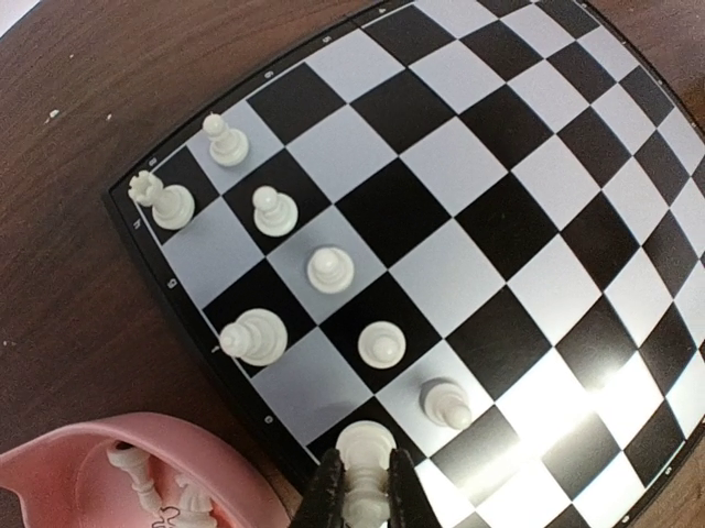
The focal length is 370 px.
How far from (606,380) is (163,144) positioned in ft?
0.699

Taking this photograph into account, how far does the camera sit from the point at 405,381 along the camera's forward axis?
0.414 feet

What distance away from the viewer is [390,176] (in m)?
0.136

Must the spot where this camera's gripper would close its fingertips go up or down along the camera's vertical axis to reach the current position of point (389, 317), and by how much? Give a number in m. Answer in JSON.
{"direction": "up", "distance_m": 0.038}

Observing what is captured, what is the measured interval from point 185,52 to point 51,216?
11.8 centimetres

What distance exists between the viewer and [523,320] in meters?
0.129

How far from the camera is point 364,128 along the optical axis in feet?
0.456

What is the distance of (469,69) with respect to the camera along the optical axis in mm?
143

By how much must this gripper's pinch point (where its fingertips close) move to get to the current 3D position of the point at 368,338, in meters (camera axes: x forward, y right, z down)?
(0.030, 0.001, -0.032)

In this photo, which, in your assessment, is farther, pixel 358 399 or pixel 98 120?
pixel 98 120

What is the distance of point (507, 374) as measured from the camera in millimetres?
126

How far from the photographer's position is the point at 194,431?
0.421 ft

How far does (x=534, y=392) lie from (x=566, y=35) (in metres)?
0.179

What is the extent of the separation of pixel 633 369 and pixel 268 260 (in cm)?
15.7

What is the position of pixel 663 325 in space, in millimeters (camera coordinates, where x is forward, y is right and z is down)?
(128, 136, 23)

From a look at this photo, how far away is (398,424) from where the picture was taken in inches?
4.88

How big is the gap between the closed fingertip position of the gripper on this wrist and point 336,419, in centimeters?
3.3

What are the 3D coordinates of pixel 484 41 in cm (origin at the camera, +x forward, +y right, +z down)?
(14.6, 5.8, -11.1)

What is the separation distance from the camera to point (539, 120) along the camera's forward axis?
140 mm

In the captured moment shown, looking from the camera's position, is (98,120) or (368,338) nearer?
(368,338)

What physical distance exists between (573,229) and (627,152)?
5.7cm

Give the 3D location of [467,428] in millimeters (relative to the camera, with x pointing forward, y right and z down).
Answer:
(124, 38, 56)

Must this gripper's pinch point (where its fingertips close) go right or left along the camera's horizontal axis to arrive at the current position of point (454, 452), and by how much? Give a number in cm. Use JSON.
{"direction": "right", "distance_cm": 3.3}

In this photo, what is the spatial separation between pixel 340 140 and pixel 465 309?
0.262 feet
